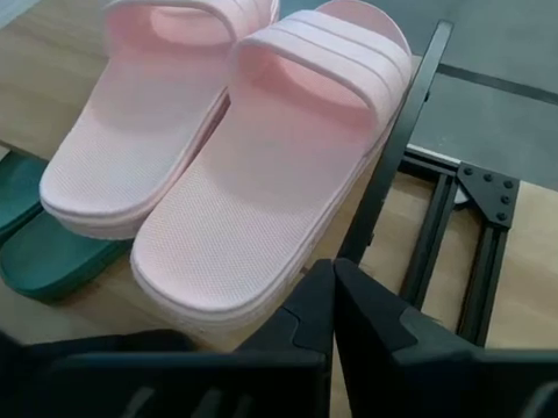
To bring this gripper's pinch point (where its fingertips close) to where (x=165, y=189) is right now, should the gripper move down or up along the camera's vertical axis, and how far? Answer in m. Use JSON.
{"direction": "up", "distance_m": 0.029}

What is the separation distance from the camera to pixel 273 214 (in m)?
0.193

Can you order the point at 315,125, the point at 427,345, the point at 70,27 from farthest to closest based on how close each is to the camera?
1. the point at 70,27
2. the point at 315,125
3. the point at 427,345

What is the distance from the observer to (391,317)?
6.9cm

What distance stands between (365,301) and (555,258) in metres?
0.363

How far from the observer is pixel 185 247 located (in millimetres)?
187

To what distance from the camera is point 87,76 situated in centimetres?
29.9

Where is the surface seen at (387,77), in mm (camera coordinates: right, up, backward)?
(61, 74, -209)

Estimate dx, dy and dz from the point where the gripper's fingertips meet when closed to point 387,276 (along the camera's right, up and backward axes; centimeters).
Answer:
(8.5, -4.5, -24.3)

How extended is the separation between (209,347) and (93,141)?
0.195m

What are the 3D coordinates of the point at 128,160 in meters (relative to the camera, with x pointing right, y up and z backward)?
(-0.083, 0.027, -0.215)

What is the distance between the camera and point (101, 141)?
0.228 meters

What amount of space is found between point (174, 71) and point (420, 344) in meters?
0.243

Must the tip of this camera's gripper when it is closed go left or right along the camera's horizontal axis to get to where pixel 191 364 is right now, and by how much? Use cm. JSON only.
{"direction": "left", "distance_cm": 2.5}

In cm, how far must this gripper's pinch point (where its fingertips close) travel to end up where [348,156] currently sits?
10.5

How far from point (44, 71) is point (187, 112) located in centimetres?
16.0

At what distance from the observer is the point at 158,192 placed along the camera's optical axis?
202 millimetres

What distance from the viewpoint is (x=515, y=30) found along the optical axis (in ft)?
5.595

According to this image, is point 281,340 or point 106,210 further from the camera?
point 106,210

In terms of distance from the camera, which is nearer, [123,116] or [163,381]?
[163,381]

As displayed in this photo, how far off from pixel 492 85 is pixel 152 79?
1.661m

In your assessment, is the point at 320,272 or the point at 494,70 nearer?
the point at 320,272

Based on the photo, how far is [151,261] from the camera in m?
0.183

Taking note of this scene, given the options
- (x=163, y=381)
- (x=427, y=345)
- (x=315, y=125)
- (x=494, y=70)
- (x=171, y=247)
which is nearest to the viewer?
(x=163, y=381)

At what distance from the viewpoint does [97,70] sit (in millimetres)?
302

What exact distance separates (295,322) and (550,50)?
210.0cm

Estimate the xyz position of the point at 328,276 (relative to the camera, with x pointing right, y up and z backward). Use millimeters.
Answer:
(12, -16, -91)
